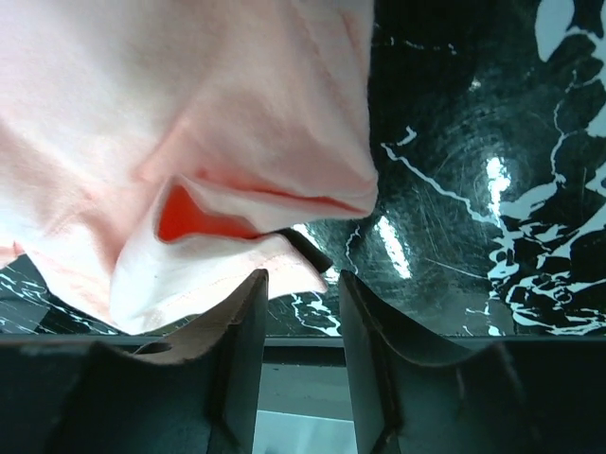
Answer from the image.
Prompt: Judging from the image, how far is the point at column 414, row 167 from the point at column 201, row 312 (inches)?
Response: 6.1

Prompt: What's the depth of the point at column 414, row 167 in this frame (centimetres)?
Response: 11.2

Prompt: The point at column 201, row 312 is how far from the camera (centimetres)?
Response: 21.5

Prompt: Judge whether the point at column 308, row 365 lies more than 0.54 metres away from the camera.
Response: No.

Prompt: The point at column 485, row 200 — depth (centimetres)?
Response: 11.5

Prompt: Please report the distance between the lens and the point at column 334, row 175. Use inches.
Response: 4.1

